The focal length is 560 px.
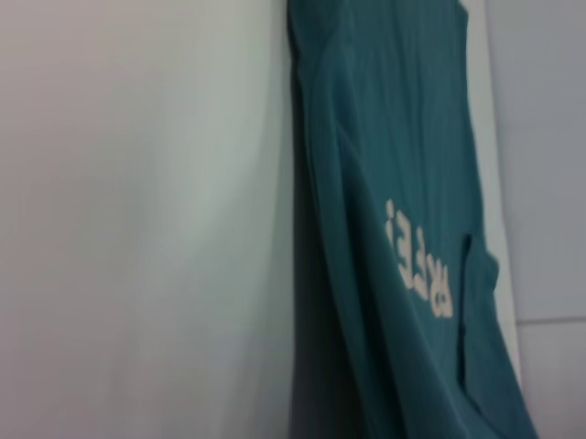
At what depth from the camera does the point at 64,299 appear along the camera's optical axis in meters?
0.139

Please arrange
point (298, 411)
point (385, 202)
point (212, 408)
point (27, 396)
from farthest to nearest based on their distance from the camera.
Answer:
point (385, 202), point (298, 411), point (212, 408), point (27, 396)

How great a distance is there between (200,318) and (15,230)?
0.232ft

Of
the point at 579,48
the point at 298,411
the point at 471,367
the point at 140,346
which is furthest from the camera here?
the point at 579,48

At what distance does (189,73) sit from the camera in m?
0.201

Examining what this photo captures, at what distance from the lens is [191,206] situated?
19.1 cm

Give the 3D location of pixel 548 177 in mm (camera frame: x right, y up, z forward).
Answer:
(474, 84, 1025)

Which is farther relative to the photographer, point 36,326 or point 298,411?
point 298,411

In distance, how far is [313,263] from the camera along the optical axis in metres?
0.264

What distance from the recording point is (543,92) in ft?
3.574

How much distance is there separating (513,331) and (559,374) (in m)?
0.095

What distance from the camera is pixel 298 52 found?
273 millimetres

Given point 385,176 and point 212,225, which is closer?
point 212,225

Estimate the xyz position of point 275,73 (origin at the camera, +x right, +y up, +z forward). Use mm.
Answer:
(-6, 70, 261)

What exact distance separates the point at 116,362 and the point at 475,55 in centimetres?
93.2

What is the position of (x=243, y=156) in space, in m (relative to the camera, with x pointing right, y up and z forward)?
(-0.018, 0.027, 0.225)

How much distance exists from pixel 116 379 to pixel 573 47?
46.57 inches

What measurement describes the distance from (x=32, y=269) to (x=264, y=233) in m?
0.110

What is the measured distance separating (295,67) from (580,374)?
0.813 meters

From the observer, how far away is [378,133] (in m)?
0.381

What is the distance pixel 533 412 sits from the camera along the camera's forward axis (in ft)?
2.885

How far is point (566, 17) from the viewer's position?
3.673ft

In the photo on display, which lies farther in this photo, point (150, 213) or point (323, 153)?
point (323, 153)
